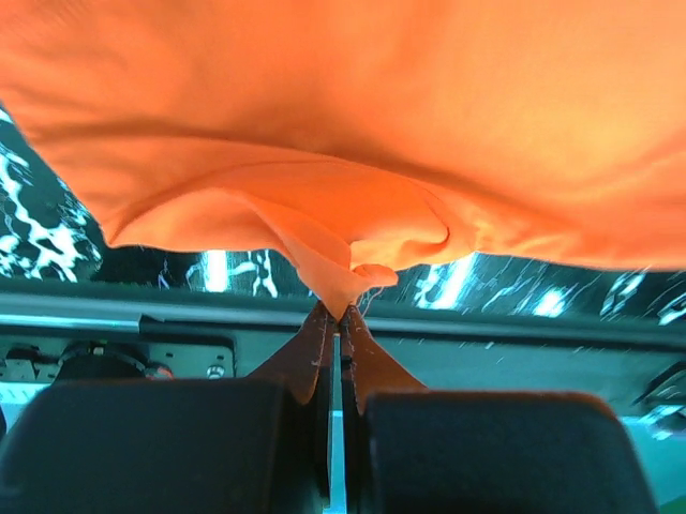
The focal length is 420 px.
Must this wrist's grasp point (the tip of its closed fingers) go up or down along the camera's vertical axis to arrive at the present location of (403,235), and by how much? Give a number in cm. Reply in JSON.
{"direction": "up", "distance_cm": 3.3}

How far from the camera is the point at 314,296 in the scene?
310 millimetres

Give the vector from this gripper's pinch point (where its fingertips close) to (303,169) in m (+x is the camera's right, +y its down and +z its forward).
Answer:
(-0.019, -0.067, 0.069)

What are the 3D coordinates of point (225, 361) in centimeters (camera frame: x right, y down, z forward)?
(-10.0, 8.5, 35.1)

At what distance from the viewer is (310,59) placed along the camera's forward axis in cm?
19.0

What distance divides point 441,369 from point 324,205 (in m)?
0.23

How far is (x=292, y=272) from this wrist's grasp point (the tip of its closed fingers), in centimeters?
14.6

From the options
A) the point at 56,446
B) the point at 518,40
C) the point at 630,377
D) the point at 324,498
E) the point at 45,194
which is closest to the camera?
the point at 56,446

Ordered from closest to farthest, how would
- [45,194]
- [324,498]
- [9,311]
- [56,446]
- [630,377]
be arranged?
[56,446], [324,498], [45,194], [9,311], [630,377]

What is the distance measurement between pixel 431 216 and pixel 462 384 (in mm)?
234

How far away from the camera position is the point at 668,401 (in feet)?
1.43

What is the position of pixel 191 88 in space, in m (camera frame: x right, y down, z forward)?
(-0.073, -0.082, 0.197)

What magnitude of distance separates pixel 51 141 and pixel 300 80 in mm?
128

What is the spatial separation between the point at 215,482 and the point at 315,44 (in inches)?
7.59

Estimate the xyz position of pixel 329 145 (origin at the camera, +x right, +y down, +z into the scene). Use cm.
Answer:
(-0.8, -6.1, 21.9)

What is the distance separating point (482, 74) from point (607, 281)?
0.676 feet

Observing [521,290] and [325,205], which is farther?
[521,290]

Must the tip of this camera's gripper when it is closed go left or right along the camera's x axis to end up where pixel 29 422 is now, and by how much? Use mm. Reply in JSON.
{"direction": "left", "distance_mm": 23}

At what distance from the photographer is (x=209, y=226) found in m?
0.22

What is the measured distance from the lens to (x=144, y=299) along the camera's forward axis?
0.31m

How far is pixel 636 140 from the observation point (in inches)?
8.66

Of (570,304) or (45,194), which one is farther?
(570,304)

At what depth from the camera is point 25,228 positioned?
25.4 cm

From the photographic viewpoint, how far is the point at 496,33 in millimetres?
184

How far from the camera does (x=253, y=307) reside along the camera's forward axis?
1.046 feet

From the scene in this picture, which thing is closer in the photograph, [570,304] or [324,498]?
[324,498]

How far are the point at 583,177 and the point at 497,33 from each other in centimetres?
9.7
